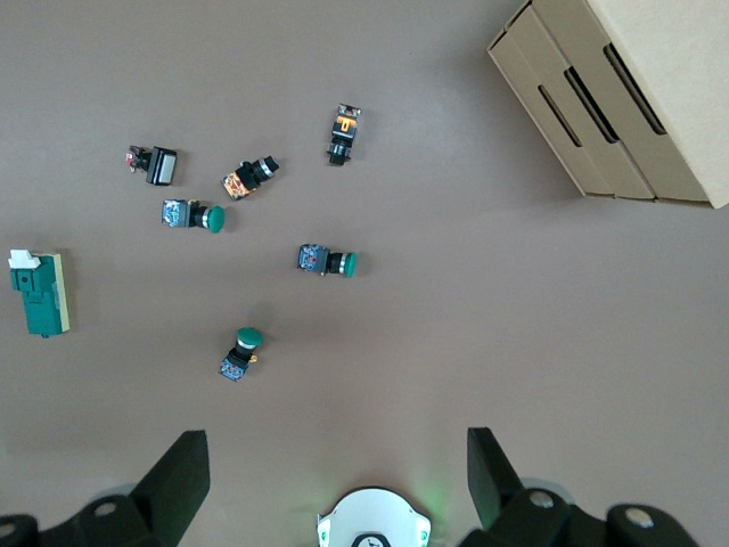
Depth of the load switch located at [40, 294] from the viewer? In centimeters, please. About 63.1 centimeters.
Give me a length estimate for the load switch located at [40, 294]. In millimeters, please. Looks like 130 millimeters.
